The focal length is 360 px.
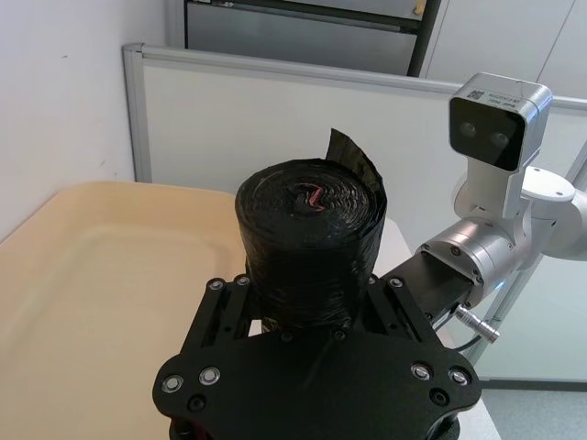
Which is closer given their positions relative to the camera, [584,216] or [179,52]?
[584,216]

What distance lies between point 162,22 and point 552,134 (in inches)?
34.93

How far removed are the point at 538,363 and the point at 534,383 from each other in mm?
179

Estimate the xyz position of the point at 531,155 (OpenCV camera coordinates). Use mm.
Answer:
(129, -36, 194)

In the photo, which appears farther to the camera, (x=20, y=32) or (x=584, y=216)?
(x=20, y=32)

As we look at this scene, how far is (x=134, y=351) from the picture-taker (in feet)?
1.261

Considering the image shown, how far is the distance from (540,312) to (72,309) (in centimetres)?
119.9

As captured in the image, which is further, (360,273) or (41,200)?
(41,200)

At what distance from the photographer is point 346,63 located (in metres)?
0.917

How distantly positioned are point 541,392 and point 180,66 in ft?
5.253

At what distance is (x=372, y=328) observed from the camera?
15.1cm

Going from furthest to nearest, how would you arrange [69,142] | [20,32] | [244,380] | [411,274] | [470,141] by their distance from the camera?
[69,142], [20,32], [411,274], [470,141], [244,380]

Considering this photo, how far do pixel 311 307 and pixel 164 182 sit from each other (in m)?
0.654

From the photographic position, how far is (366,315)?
0.507 ft

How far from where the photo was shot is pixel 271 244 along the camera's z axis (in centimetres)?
12.1

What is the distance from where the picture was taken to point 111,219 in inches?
20.81

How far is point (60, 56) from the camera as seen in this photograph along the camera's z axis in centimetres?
43.1

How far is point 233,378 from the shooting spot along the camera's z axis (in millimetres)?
117

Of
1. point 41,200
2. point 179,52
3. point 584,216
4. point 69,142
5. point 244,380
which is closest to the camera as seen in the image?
point 244,380

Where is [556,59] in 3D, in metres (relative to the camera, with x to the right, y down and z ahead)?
(0.673, -0.414, 0.913)

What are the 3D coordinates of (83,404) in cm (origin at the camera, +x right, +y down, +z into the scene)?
(-19.6, 17.2, 33.5)

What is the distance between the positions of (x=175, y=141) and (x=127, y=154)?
0.094 m

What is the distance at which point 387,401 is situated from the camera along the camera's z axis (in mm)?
111
